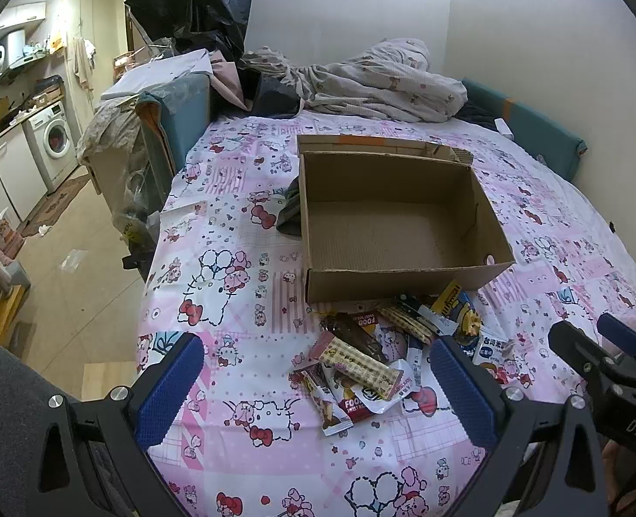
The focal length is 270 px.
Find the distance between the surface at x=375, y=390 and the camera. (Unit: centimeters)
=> 23.8 cm
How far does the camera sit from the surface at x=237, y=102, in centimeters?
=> 84.8 cm
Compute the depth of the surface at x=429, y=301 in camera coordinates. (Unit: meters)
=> 0.346 m
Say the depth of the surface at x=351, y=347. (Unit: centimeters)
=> 26.7 cm
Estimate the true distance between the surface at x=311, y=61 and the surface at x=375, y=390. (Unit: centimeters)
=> 175.0 cm
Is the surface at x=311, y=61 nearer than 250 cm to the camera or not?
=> yep
